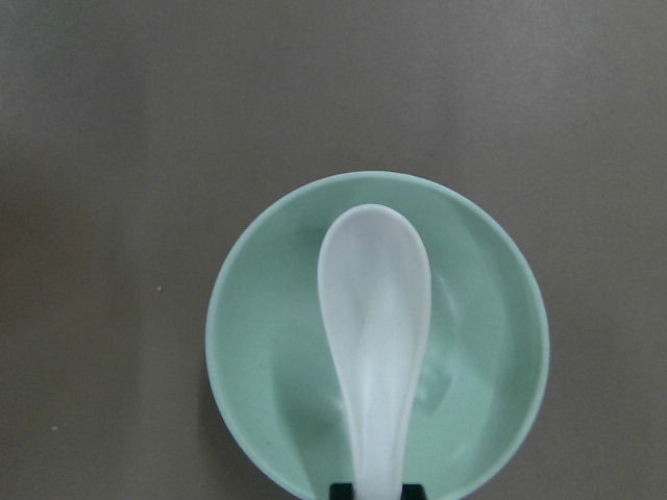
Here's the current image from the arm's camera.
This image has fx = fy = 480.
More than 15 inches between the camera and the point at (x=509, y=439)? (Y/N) N
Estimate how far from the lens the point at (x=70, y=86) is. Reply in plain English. About 10.7 inches from the camera.
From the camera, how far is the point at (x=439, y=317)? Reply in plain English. Around 9.2 inches.
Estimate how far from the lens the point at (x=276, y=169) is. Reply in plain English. 10.1 inches.
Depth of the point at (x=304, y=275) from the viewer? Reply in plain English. Its depth is about 9.1 inches.
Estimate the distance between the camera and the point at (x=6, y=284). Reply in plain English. The camera is 10.4 inches from the point at (x=6, y=284).
